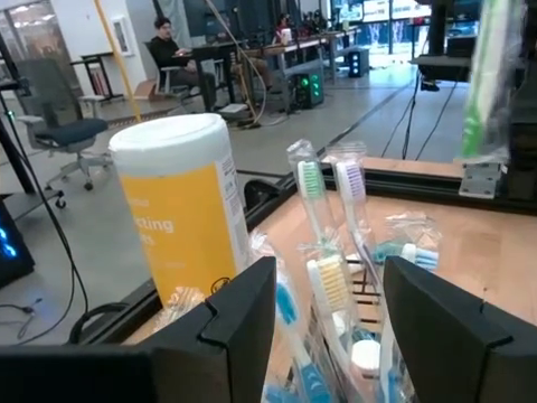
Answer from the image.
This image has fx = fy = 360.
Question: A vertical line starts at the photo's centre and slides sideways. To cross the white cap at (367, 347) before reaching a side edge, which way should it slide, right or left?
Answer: right

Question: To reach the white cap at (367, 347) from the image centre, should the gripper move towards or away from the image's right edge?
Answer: towards

